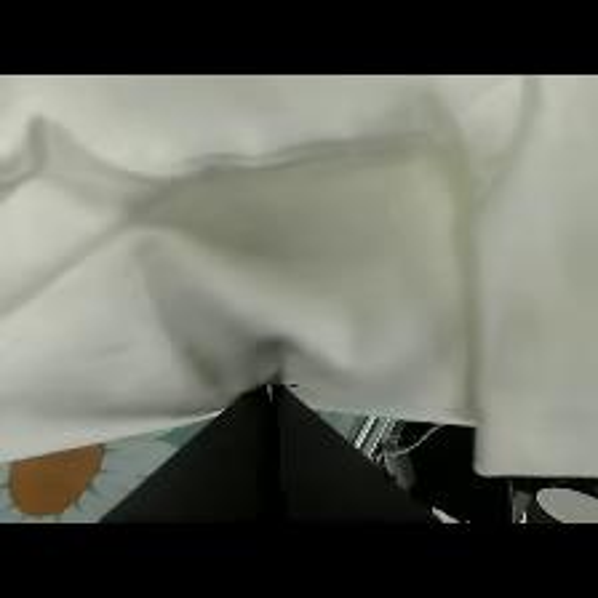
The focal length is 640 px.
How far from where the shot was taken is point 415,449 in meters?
0.43

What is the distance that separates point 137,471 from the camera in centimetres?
24.8

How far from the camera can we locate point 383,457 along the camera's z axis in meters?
0.43

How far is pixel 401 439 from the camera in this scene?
0.43m

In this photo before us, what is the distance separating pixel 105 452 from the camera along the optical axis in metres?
0.23

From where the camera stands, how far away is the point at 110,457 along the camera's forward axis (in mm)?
237
